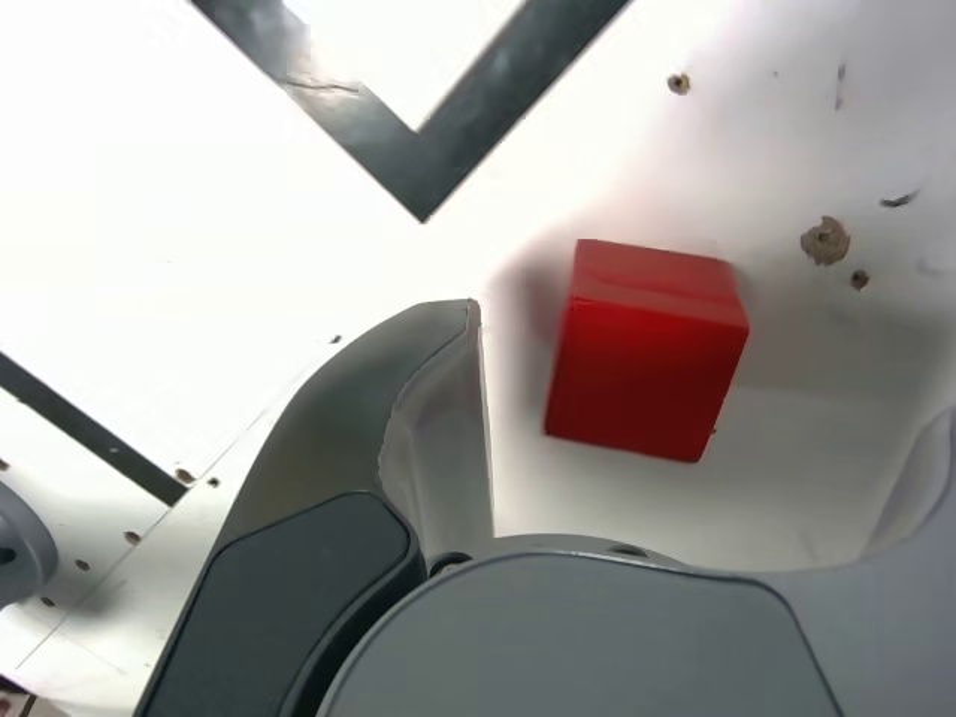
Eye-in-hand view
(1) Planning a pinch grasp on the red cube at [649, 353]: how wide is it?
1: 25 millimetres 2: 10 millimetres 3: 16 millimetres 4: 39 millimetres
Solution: 4: 39 millimetres
